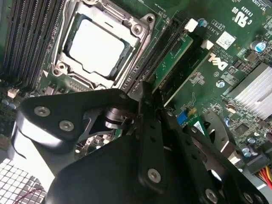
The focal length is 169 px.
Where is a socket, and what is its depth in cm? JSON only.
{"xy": [98, 47], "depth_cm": 15.5}
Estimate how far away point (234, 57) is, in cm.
15.5
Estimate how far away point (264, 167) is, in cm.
18.8
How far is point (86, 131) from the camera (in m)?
0.098
